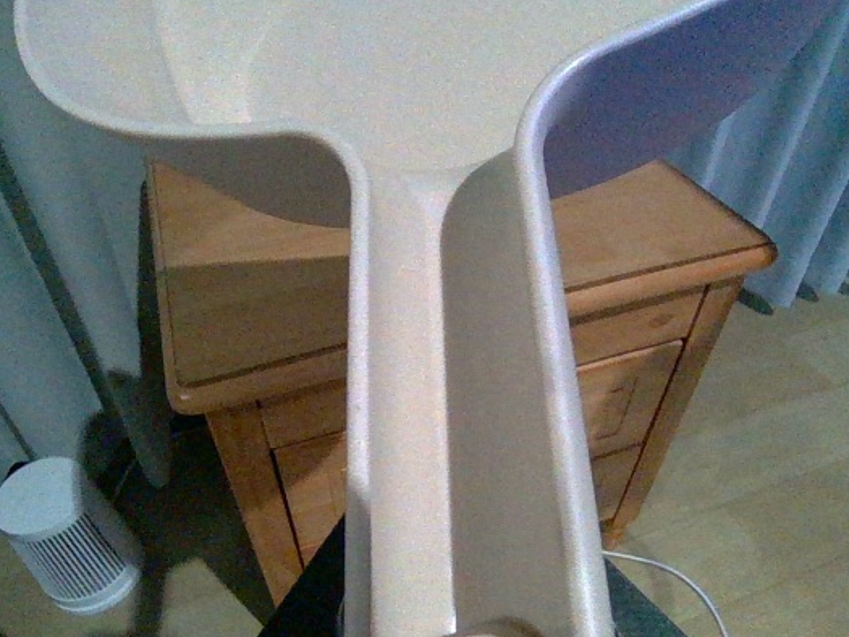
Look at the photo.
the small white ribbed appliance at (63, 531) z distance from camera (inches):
29.0
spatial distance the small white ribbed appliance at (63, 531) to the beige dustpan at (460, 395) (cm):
76.7
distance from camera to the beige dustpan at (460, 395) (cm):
9.8
